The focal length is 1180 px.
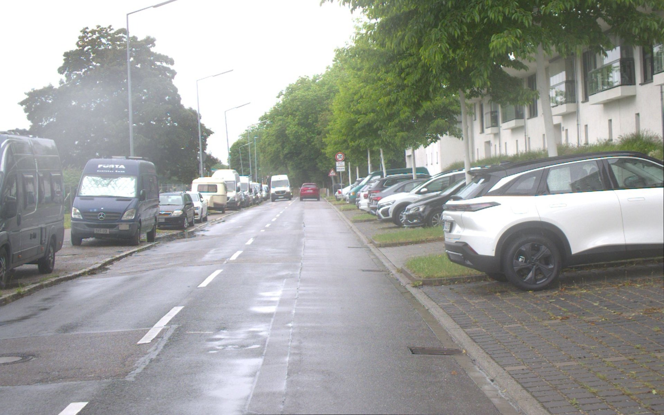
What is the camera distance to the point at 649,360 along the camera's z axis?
9.38 meters

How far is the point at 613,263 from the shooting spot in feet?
49.0

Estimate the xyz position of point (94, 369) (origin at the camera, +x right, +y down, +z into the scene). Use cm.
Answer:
(-197, 139, 995)

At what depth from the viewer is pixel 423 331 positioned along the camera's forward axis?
39.7ft

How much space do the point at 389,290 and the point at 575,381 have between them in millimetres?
8259

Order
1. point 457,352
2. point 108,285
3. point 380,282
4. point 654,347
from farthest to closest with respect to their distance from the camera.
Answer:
point 108,285
point 380,282
point 457,352
point 654,347

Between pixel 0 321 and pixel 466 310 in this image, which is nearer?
pixel 466 310

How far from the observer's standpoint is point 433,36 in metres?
19.2

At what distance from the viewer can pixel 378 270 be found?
20.9m

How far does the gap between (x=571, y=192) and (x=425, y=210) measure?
670 inches

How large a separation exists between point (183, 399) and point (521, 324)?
4.81 metres

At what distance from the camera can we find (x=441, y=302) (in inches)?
585

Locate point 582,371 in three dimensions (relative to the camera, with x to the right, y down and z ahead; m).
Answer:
(1.93, 1.28, 9.07)

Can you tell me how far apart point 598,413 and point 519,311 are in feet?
18.9

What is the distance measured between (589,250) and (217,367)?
21.8 feet

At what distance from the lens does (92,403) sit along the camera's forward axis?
8.31 metres

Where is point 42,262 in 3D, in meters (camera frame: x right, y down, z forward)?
(-5.76, 1.18, 23.73)

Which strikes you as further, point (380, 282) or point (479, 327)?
point (380, 282)

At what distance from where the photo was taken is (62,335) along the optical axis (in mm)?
12692

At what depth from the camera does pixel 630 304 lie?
12884 mm

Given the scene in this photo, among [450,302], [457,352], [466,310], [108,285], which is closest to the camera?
[457,352]

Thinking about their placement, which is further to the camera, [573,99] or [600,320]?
[573,99]

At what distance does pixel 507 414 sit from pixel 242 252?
18.7 m
